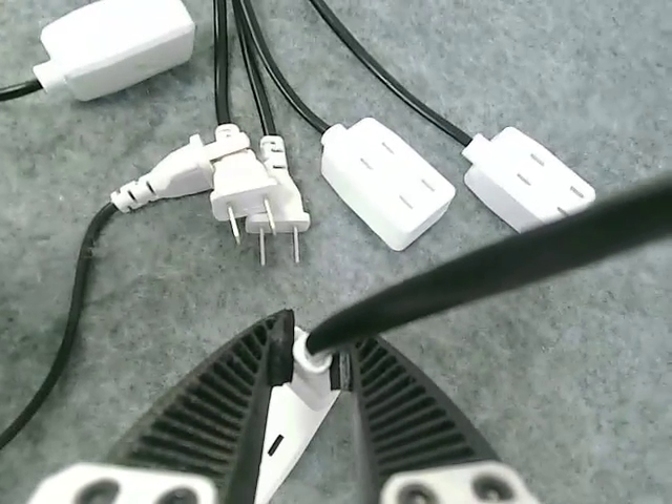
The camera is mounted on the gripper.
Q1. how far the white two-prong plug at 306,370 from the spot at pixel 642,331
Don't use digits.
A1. one hundred seventy-two millimetres

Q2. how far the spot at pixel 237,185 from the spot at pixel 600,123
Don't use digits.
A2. one hundred eighty-eight millimetres

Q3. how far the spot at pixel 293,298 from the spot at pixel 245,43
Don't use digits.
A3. one hundred fourteen millimetres

